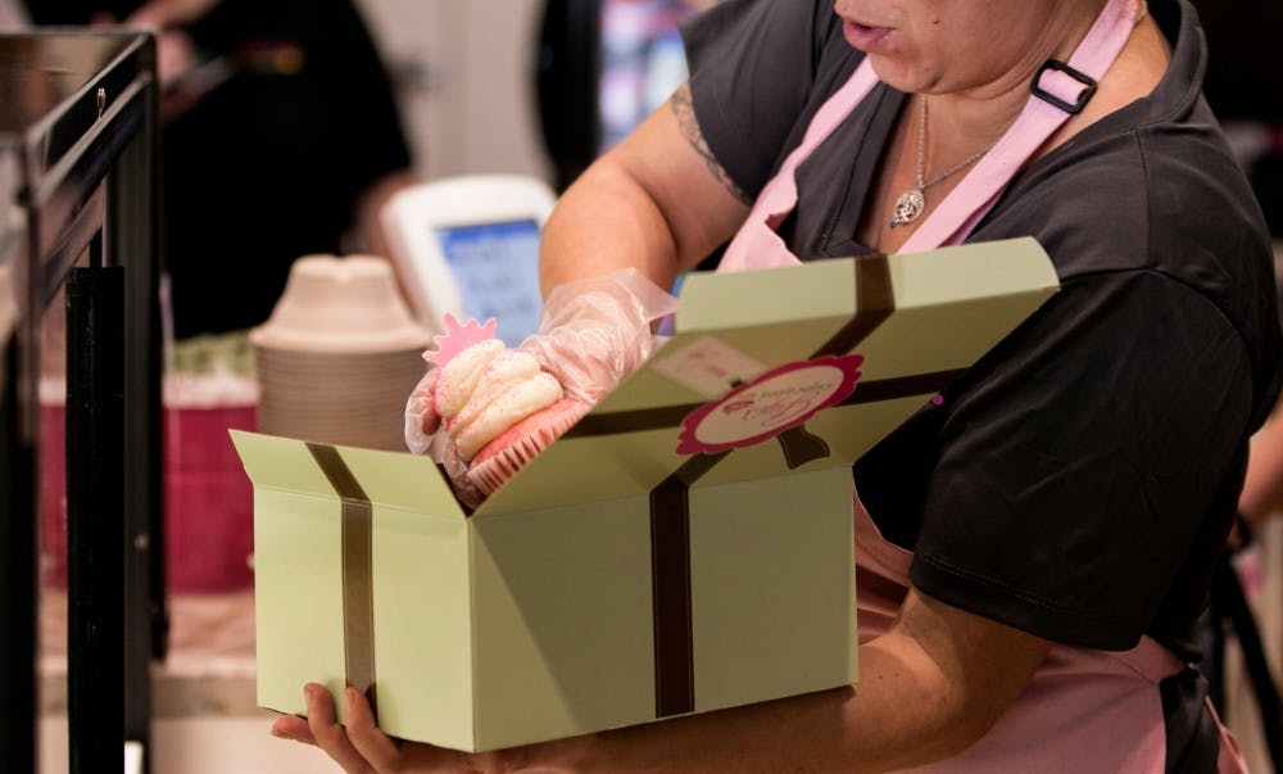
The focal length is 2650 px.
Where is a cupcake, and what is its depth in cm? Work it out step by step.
Position in the image: (490, 406)
Opposite edges: (447, 317), (525, 462)
Apparent size = sqrt((525 - 447)^2 + (462 - 317)^2) = 165 px
True size ≈ 8.0 cm
Distance from the camera = focal length * true size / apparent size = 2650 * 8.0 / 165 = 128.5 cm
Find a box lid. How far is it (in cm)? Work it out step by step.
Position in the image: (778, 340)
Opposite edges: (475, 515), (1050, 263)
Apparent size = sqrt((1050 - 475)^2 + (515 - 263)^2) = 628 px
True size ≈ 28.5 cm
Distance from the camera = focal length * true size / apparent size = 2650 * 28.5 / 628 = 120.3 cm
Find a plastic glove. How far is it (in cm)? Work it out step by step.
Position in the image: (598, 331)
Opposite edges: (548, 371), (654, 284)
Apparent size = sqrt((654 - 548)^2 + (371 - 284)^2) = 137 px
True size ≈ 7.1 cm
Distance from the camera = focal length * true size / apparent size = 2650 * 7.1 / 137 = 137.3 cm
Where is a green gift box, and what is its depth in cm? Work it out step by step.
Position in the image: (630, 515)
Opposite edges: (258, 701), (1053, 290)
Apparent size = sqrt((1053 - 258)^2 + (701 - 290)^2) = 895 px
True size ≈ 42.3 cm
Distance from the camera = focal length * true size / apparent size = 2650 * 42.3 / 895 = 125.2 cm
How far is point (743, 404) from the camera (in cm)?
121.7
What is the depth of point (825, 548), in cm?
132.7
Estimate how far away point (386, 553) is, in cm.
125.1
